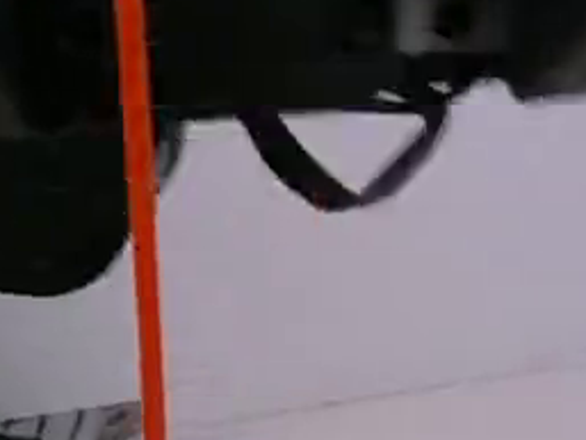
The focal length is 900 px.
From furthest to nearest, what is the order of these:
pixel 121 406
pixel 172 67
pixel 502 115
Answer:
pixel 121 406
pixel 502 115
pixel 172 67

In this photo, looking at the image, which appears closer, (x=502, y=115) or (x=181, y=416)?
(x=502, y=115)

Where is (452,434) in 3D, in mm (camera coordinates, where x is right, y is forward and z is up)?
(137, 785, -187)

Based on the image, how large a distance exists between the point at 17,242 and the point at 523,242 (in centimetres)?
65.3

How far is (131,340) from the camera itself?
83.3 cm

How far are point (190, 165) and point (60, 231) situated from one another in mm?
562

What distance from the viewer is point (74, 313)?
823 mm

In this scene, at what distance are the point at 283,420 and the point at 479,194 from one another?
0.27 metres

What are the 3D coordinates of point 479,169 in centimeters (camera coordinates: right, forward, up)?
(15.4, 79.1, 3.9)

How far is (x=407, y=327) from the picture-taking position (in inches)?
32.94

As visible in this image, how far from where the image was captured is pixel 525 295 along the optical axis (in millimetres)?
832

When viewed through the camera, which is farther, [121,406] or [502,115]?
[121,406]

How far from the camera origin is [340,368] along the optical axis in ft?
2.78

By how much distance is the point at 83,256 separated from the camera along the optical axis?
0.723ft

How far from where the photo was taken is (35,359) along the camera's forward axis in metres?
0.84

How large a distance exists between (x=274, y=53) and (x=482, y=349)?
0.74 metres

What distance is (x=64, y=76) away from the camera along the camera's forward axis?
128mm

